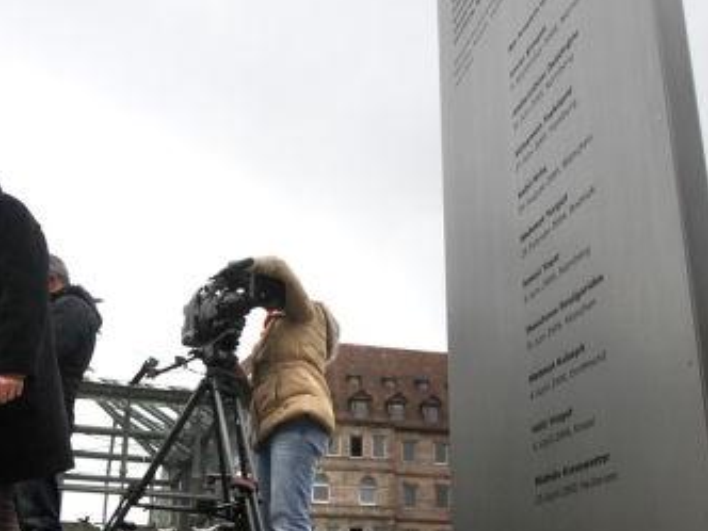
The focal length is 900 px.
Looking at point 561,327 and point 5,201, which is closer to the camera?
point 561,327

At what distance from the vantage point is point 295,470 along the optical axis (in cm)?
416

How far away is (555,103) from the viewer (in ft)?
9.03

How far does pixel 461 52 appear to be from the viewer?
150 inches

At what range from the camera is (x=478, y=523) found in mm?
2951

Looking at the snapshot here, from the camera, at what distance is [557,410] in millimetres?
2538

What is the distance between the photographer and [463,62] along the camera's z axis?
373 cm

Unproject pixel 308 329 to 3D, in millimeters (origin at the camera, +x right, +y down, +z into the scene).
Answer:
(-227, 320, 4481)

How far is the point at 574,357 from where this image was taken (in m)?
2.46

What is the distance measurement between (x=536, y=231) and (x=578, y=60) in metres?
0.53

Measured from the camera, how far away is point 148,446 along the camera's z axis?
11.6 m

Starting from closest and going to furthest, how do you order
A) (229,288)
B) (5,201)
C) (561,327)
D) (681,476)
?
(681,476), (561,327), (5,201), (229,288)

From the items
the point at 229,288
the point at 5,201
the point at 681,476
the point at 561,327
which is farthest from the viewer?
the point at 229,288

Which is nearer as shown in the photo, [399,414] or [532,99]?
[532,99]

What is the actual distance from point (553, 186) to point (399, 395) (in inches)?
2036

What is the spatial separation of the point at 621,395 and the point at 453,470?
1225mm

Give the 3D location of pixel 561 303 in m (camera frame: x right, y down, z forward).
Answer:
(0.59, 0.11, 2.59)

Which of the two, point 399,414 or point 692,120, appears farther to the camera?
point 399,414

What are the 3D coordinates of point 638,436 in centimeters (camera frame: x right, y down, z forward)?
(66, 40, 210)

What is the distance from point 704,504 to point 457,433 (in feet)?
4.86

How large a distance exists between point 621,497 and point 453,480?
1237 millimetres

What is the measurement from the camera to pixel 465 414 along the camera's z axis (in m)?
3.20

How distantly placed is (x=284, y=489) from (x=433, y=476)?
48.5 meters
